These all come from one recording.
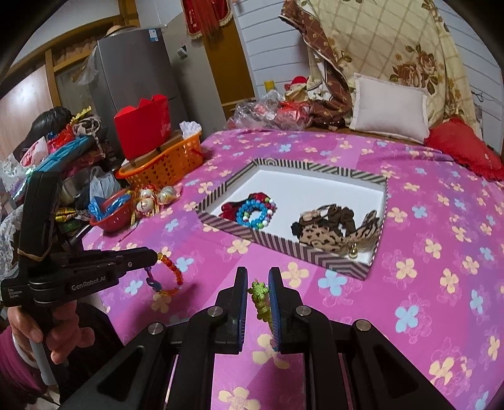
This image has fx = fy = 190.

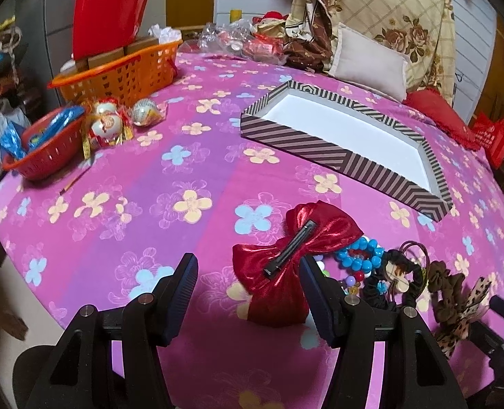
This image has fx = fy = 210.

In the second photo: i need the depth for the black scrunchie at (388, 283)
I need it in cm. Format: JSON {"result_cm": 15.3}
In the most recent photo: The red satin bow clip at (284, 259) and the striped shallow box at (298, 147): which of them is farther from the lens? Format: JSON {"result": "striped shallow box"}
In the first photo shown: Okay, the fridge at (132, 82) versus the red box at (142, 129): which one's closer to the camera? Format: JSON {"result": "red box"}
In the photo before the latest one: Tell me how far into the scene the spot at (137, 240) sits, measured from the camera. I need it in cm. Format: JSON {"result_cm": 40.9}
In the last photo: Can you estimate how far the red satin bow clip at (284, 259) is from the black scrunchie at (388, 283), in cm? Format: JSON {"result_cm": 10.5}
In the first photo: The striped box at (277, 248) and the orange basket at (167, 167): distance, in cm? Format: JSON {"result_cm": 46.9}
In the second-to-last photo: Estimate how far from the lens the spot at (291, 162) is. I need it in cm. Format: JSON {"result_cm": 43.8}
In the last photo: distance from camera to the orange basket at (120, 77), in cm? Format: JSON {"result_cm": 27.5}
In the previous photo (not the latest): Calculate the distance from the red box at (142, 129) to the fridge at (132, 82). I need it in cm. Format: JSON {"result_cm": 91.6}
